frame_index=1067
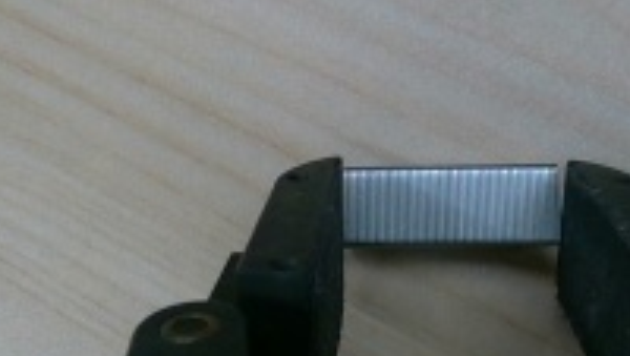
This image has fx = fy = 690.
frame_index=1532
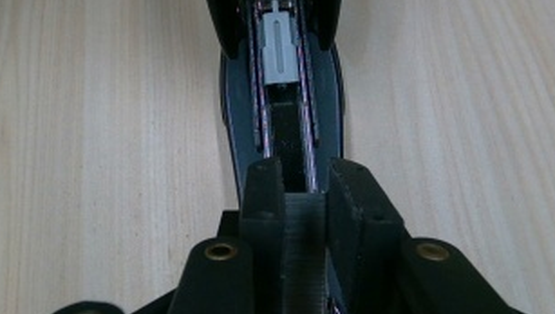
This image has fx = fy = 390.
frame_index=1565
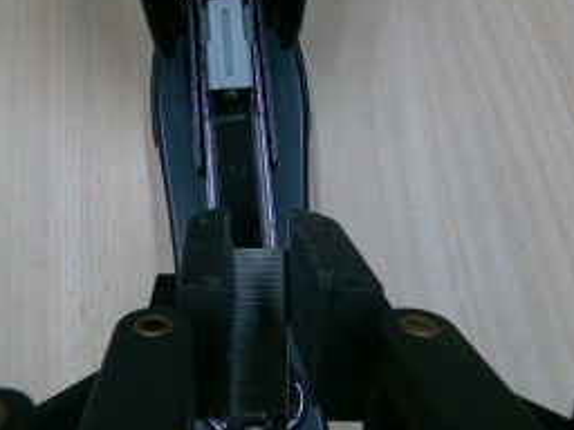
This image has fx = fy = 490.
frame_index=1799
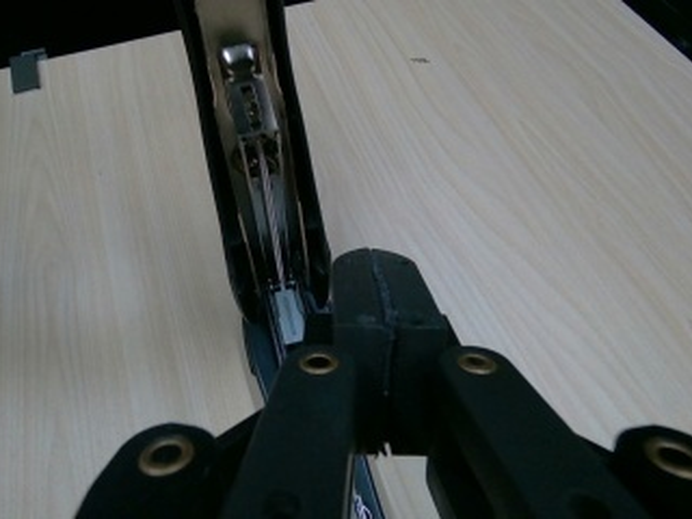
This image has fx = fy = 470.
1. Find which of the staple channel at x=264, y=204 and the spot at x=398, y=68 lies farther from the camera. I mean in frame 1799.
Between the staple channel at x=264, y=204 and the spot at x=398, y=68, the one lying at greater depth is the spot at x=398, y=68.
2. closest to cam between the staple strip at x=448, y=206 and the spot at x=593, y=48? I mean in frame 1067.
Of the staple strip at x=448, y=206 and the spot at x=593, y=48, the lower depth value goes to the staple strip at x=448, y=206.
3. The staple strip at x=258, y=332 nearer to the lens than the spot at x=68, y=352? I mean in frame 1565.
yes
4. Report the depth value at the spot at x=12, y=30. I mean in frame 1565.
Seen from the camera, the spot at x=12, y=30 lies at a depth of 17.7 cm.
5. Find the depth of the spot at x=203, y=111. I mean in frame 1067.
The distance between the lens and the spot at x=203, y=111 is 12.5 cm.
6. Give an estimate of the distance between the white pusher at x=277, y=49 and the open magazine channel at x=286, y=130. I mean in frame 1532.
The Euclidean distance from the white pusher at x=277, y=49 to the open magazine channel at x=286, y=130 measures 3.0 cm.
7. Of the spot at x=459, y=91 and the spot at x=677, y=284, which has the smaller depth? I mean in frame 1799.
Between the spot at x=459, y=91 and the spot at x=677, y=284, the lens is nearest to the spot at x=677, y=284.
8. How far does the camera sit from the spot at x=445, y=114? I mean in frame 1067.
As far as I can tell, the spot at x=445, y=114 is 11.8 cm from the camera.
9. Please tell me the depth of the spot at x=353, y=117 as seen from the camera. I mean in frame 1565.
The spot at x=353, y=117 is at a depth of 17.9 cm.
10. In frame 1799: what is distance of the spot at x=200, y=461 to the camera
The depth of the spot at x=200, y=461 is 5.5 cm.
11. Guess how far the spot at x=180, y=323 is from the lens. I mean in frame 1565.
The depth of the spot at x=180, y=323 is 7.0 cm.
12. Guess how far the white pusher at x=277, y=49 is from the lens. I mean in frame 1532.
Looking through the camera, the white pusher at x=277, y=49 is about 14.2 cm away.
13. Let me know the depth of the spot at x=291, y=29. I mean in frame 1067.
The distance between the lens and the spot at x=291, y=29 is 12.4 cm.
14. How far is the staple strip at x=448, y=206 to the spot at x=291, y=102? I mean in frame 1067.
From the staple strip at x=448, y=206 to the spot at x=291, y=102 it is 4.2 cm.
